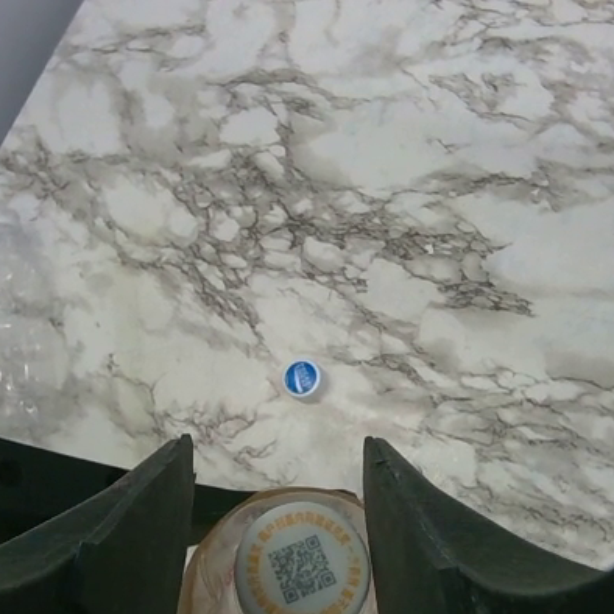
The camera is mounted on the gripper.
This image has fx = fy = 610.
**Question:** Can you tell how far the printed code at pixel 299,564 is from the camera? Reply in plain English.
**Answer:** Roughly 5.1 inches from the viewpoint.

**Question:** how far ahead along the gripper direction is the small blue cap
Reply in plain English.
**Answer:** Estimated 8.2 inches.

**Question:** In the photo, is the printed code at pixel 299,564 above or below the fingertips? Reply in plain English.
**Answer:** In the photo, the printed code at pixel 299,564 is below the fingertips.

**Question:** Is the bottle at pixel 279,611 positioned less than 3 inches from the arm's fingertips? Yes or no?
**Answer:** Yes

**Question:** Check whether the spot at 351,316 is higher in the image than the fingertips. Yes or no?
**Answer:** Yes.

